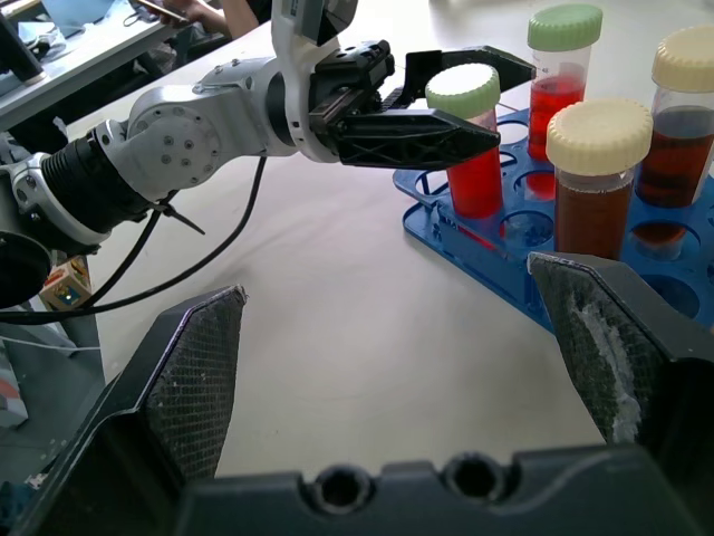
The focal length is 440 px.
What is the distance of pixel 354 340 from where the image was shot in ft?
0.862

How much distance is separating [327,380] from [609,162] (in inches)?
6.81

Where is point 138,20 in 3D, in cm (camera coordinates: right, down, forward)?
(-58.7, -68.4, 120.7)

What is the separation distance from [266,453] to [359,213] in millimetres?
187

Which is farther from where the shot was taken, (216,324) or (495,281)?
(495,281)

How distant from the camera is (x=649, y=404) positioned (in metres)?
0.062

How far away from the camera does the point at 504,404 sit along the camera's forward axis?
0.714 feet

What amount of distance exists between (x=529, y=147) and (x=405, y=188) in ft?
0.263

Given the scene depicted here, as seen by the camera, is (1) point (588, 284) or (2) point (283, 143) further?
(2) point (283, 143)

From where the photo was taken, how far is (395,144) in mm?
203

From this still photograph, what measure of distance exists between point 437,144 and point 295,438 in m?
0.162

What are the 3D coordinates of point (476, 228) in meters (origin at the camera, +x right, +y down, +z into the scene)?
(0.071, -0.022, 0.249)

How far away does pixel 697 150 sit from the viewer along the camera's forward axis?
0.623 feet

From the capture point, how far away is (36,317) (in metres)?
0.285

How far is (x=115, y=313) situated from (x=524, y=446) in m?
0.276

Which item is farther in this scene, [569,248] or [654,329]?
[569,248]

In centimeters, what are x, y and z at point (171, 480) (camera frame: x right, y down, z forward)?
(-2.6, 3.1, 6.4)

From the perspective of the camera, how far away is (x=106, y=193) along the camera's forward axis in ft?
0.863

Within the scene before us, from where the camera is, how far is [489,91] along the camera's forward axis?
20.2 centimetres

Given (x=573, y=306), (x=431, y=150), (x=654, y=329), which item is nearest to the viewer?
(x=654, y=329)

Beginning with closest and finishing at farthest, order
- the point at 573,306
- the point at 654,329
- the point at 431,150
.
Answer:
the point at 654,329, the point at 573,306, the point at 431,150

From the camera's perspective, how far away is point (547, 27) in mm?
212

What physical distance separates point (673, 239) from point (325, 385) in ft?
0.634
